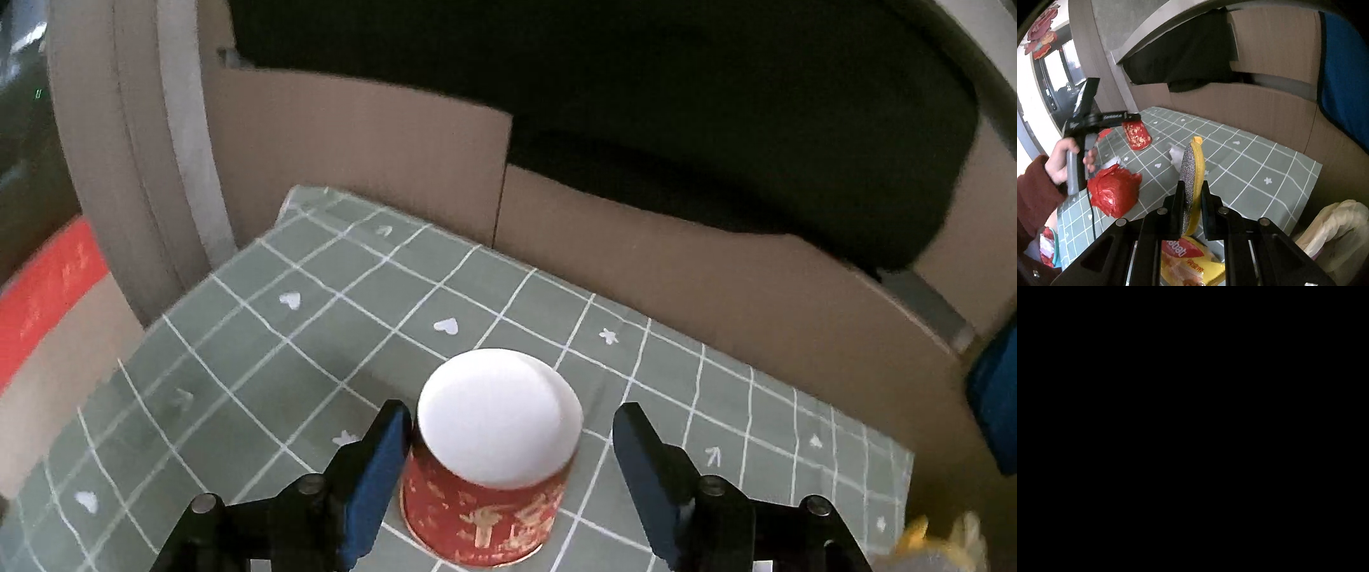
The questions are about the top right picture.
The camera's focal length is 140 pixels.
The crumpled red plastic bag located at 1114,191 is at a depth of 17.8 centimeters.
From where the picture was taken, the white tissue wad located at 1177,155 is about 23.9 centimeters away.
The distance separating point 1197,39 and the white tissue wad located at 1177,155 is roughly 24.1 centimeters.
From where the picture was taken, the yellow snack wrapper located at 1193,262 is about 10.8 centimeters away.
